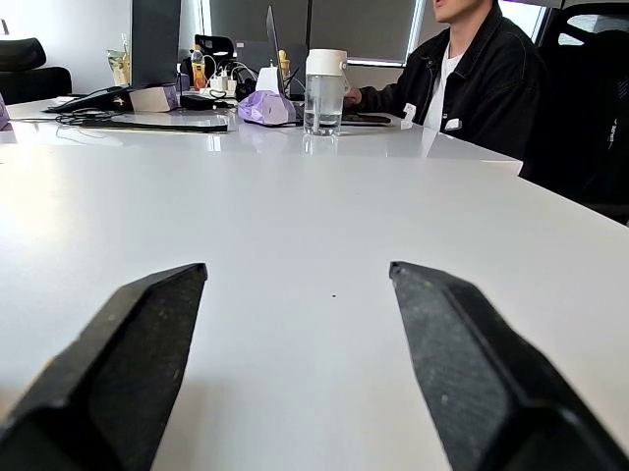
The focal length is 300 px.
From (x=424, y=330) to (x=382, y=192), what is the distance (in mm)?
285

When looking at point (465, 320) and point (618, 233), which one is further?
point (618, 233)

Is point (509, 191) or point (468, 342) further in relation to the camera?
point (509, 191)

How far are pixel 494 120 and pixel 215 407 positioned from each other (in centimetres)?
90.9

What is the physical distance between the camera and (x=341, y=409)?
0.382 ft

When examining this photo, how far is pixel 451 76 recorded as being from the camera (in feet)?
2.71

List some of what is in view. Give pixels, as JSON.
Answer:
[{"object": "water bottle", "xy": [324, 91]}]

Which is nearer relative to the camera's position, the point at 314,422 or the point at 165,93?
the point at 314,422

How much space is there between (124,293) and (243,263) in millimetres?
130

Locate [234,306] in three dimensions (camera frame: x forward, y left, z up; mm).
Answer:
(162, 41, -29)

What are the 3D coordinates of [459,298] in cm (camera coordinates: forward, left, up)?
(6.7, -3.4, -1.0)

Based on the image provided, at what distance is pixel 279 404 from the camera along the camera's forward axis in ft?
0.38

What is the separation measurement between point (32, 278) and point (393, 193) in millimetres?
319

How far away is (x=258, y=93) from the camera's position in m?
0.71

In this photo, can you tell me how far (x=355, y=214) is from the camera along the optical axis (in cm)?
28.6

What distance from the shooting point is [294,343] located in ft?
0.47

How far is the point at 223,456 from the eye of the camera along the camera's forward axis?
0.10m

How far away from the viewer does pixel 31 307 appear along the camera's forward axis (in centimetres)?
15.1
